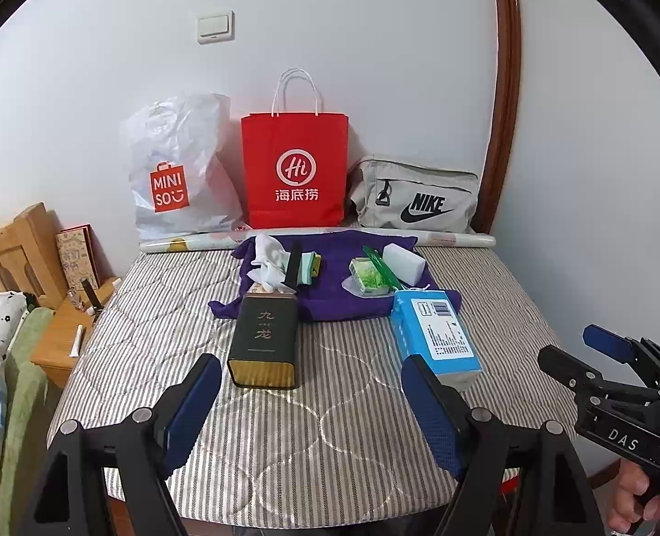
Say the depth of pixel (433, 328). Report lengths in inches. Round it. Looks like 14 inches.
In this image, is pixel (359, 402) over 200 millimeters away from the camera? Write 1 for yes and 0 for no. 1
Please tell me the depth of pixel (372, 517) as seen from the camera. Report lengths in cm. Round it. Maybe 20 centimeters.
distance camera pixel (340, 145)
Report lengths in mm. It's roughly 570 millimeters from the lens.
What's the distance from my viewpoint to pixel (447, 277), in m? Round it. 0.56 meters from the camera.
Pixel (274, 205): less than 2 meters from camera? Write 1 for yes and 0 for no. 1
